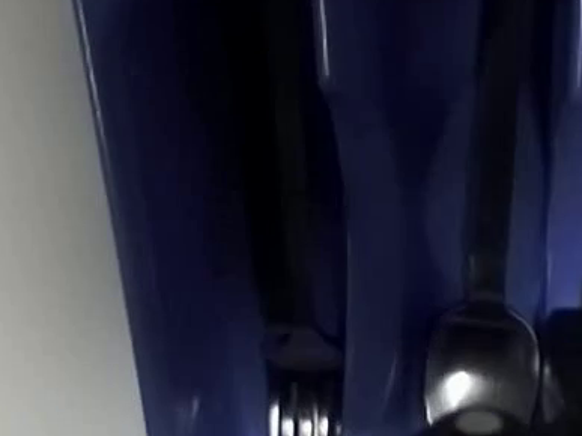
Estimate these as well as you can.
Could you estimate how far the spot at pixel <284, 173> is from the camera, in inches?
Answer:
approx. 14 inches
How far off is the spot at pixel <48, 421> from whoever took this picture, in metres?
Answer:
approx. 0.45 metres
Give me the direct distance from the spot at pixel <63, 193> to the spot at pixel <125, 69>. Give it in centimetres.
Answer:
approx. 9 centimetres
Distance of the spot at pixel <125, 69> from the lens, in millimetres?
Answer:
approx. 315 millimetres
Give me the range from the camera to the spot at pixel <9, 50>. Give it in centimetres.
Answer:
approx. 37 centimetres
